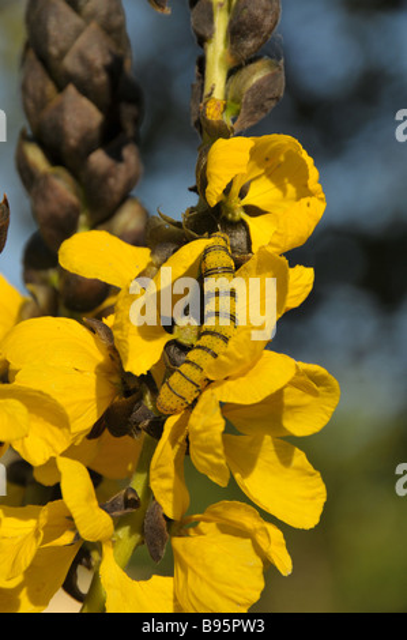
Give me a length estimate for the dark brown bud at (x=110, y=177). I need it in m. Approximately 0.02 metres
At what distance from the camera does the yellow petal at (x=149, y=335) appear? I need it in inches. Approximately 9 inches
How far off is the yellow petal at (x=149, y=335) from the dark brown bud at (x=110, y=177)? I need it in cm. Approximately 7 centimetres
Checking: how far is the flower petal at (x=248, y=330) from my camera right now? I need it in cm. Approximately 21 centimetres
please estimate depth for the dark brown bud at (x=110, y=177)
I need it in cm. Approximately 28 centimetres
